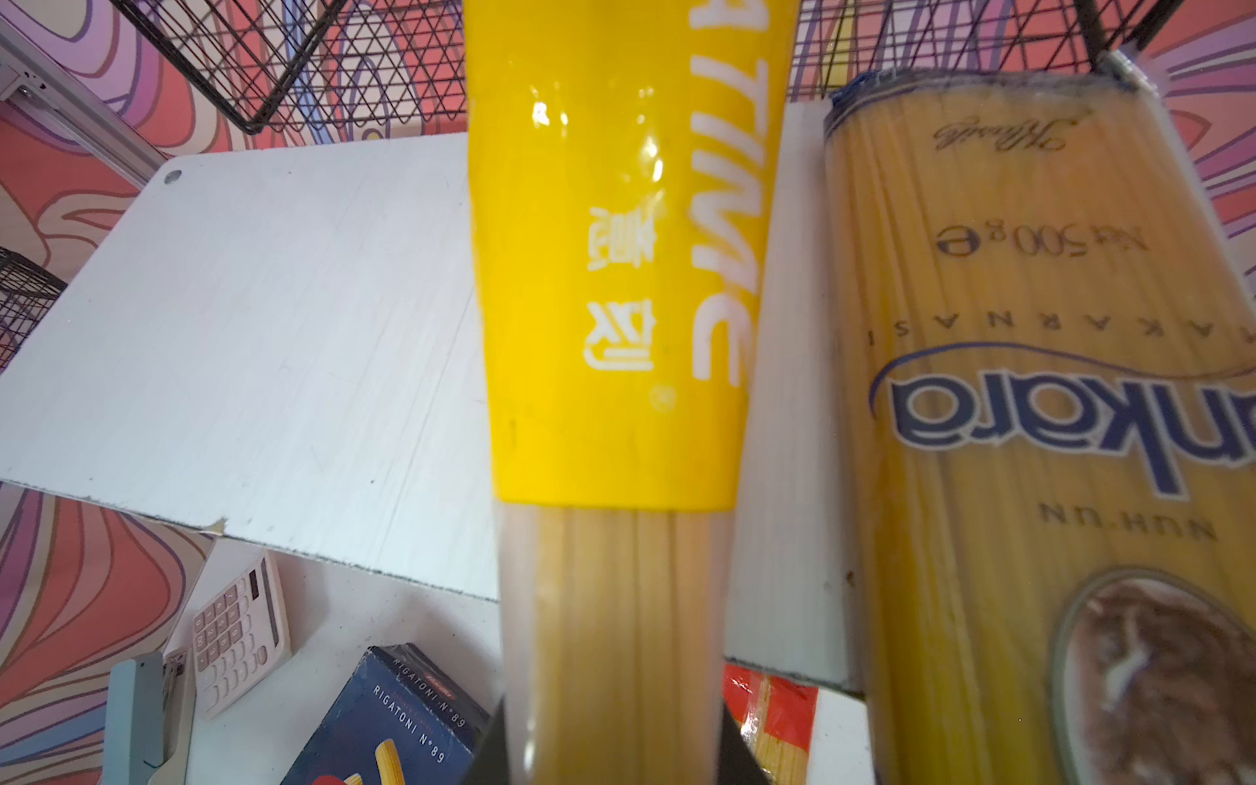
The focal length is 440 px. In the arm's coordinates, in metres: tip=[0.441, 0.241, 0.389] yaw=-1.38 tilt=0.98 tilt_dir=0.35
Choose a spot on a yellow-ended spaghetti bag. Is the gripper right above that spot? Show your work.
Yellow-ended spaghetti bag: at (1048, 325)
Spot straight below the gripper: (619, 641)
Gap right in the image ≈ 0.107 m
Gap up in the image ≈ 0.059 m
Image right, in the arm's axes = (cos(yaw), sin(yaw)) = (cos(-1.38), sin(-1.38)) = (0.190, -0.982)
Image up, in the arm's axes = (-sin(yaw), cos(yaw)) = (0.982, 0.190)
Move = gap right × image right + gap up × image up = 0.107 × (0.190, -0.982) + 0.059 × (0.982, 0.190) = (0.078, -0.094) m
Goal = tip + move = (0.441, 0.241) + (0.078, -0.094) = (0.519, 0.147) m
Length of the move = √(0.078² + (-0.094)²) = 0.122 m
Lined up (within 0.02 m)? 0.122 ≥ 0.02, so no
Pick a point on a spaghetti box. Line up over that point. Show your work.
Spaghetti box: at (403, 726)
Spot straight below the gripper: (619, 641)
Gap right in the image ≈ -0.244 m
Gap up in the image ≈ -0.061 m
Image right, in the arm's axes = (cos(yaw), sin(yaw)) = (cos(-1.38), sin(-1.38)) = (0.190, -0.982)
Image up, in the arm's axes = (-sin(yaw), cos(yaw)) = (0.982, 0.190)
Move = gap right × image right + gap up × image up = -0.244 × (0.190, -0.982) + (-0.061) × (0.982, 0.190) = (-0.106, 0.228) m
Goal = tip + move = (0.441, 0.241) + (-0.106, 0.228) = (0.335, 0.469) m
Length of the move = √((-0.106)² + 0.228²) = 0.251 m
Lined up before moving (within 0.02 m)? 0.251 ≥ 0.02, so no
